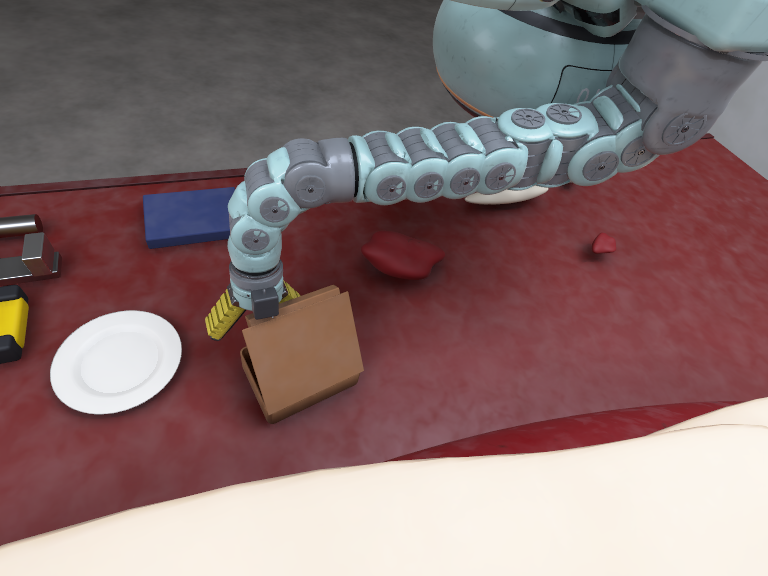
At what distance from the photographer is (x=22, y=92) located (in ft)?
7.845

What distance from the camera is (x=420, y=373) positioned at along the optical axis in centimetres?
76.3

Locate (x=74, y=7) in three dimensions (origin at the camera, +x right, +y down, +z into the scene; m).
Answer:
(-2.203, -1.997, 3.069)

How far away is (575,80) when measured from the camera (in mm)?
581

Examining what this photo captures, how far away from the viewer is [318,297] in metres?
0.617

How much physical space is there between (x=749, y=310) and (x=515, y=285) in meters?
0.587

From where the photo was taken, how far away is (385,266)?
824 mm

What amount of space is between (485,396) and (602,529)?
39.4 centimetres

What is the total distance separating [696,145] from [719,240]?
0.526 metres

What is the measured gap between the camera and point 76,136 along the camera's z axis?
2.248m

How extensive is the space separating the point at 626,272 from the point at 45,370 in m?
1.164

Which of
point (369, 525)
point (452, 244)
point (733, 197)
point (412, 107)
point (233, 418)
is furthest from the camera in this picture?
point (412, 107)

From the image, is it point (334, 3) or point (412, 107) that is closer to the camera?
point (412, 107)

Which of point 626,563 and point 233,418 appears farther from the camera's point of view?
point 233,418

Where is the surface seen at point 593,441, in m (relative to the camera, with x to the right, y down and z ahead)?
(0.250, 0.184, 0.515)

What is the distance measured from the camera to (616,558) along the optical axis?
350mm

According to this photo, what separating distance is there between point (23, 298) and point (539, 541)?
81.2 cm

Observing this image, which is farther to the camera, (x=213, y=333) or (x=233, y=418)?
(x=233, y=418)

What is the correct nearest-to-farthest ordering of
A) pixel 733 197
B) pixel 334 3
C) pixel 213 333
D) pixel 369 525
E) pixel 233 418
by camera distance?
pixel 369 525 → pixel 213 333 → pixel 233 418 → pixel 733 197 → pixel 334 3

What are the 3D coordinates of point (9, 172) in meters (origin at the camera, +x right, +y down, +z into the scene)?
(-1.752, -0.540, 2.017)

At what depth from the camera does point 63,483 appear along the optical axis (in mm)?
569

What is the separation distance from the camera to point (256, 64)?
3.022 m

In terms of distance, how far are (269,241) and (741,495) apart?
0.544m
